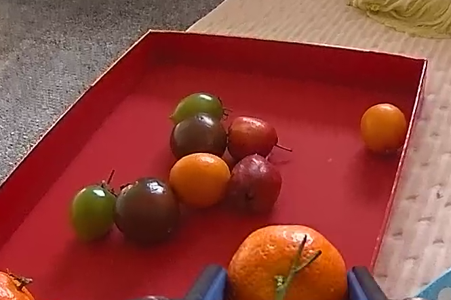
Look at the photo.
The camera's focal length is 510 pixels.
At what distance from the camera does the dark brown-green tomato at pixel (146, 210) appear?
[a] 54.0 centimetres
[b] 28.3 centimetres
b
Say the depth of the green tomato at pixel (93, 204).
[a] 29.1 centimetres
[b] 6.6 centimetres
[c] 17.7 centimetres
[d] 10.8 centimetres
a
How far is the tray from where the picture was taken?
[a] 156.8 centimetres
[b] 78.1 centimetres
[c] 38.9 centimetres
c
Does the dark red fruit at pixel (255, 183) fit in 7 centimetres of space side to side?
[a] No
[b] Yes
b
